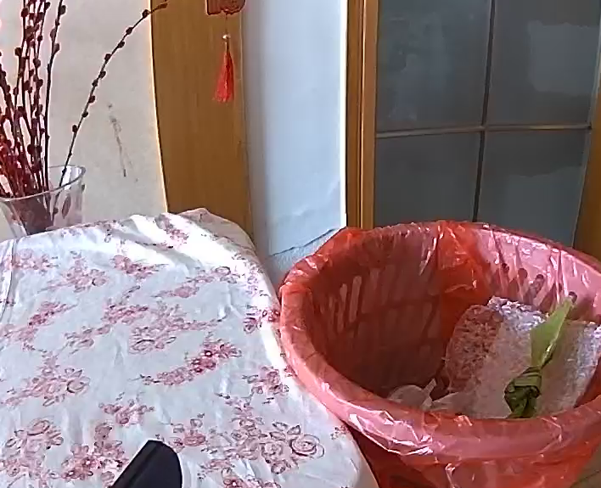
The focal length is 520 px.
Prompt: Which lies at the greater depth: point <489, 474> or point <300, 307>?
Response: point <300, 307>

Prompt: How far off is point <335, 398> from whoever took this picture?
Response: approx. 290 millimeters

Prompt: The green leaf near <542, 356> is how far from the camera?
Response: approx. 380 millimeters

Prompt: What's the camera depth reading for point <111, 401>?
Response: approx. 314 millimeters

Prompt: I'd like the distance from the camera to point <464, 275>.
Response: approx. 488 millimeters

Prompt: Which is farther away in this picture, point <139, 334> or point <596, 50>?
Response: point <596, 50>

